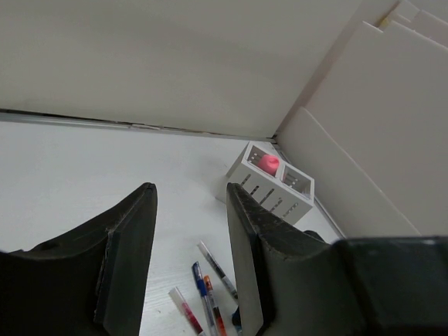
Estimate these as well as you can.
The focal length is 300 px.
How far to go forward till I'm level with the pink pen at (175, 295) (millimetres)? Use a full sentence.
The approach-axis offset between the TCP and the pink pen at (175, 295) is 55 millimetres.
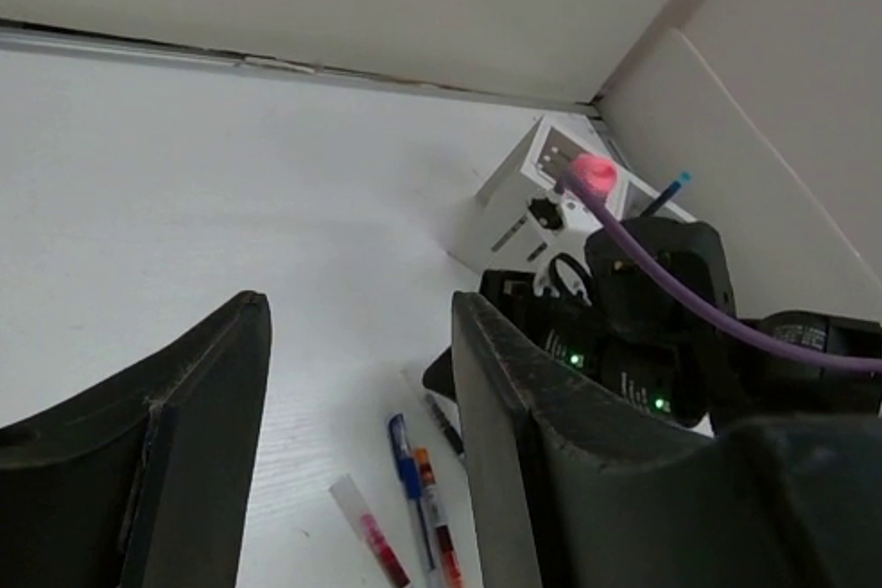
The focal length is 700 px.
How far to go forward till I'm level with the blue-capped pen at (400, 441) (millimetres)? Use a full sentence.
The approach-axis offset between the TCP and the blue-capped pen at (400, 441) is 125 millimetres.
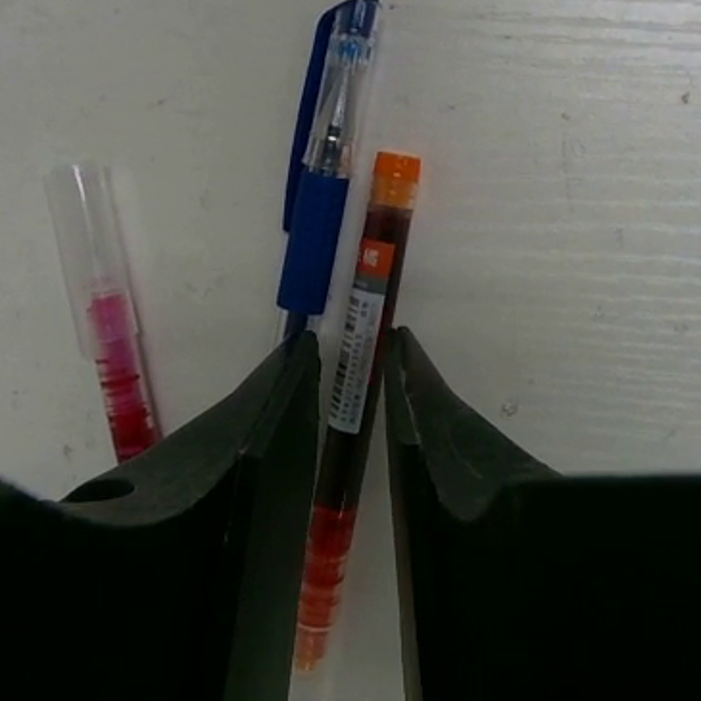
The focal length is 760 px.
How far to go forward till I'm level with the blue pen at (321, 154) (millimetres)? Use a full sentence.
The approach-axis offset between the TCP and the blue pen at (321, 154) is 33 millimetres.
